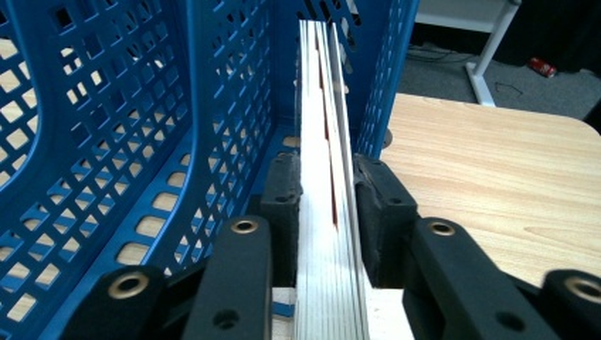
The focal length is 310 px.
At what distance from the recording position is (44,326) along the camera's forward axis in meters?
0.18

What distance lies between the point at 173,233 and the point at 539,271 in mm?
249

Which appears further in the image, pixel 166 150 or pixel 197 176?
pixel 166 150

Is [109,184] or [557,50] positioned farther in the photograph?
[557,50]

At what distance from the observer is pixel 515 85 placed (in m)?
1.58

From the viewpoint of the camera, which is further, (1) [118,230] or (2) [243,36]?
(1) [118,230]

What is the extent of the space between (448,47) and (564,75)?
628 mm

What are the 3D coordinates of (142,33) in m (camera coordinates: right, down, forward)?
(-0.109, -0.095, 0.212)

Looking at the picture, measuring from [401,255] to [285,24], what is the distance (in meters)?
0.21

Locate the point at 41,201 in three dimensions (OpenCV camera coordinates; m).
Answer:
(-0.136, 0.016, 0.161)

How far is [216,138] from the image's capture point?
0.538ft

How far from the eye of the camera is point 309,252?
0.08 meters

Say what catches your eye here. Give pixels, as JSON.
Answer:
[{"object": "thin book", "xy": [322, 142]}]

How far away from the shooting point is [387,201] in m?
0.08

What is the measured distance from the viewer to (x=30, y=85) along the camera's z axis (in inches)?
8.81

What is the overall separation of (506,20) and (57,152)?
1740 mm

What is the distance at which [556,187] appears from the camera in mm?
277

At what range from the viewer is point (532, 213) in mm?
256
